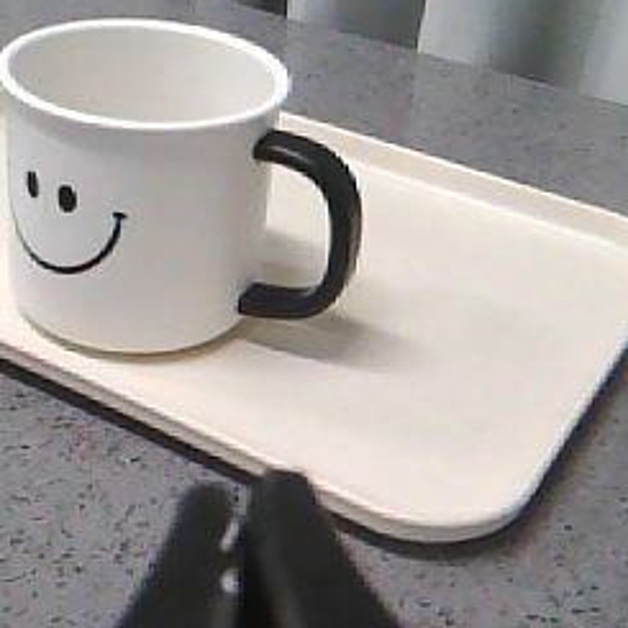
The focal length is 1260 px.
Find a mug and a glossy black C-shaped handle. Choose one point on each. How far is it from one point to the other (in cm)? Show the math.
Mug: pixel (147, 142), depth ≈ 36.7 cm
Glossy black C-shaped handle: pixel (288, 149), depth ≈ 38.8 cm
Difference across the image ≈ 4.2 cm
Depth difference = 38.8 - 36.7 = 2.1 cm
Straight-line distance = √(difference across the image² + depth difference²) = √(4.2² + 2.1²) = 4.7 cm
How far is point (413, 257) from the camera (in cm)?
49.1
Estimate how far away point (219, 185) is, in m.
0.383
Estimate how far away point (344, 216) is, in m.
0.390
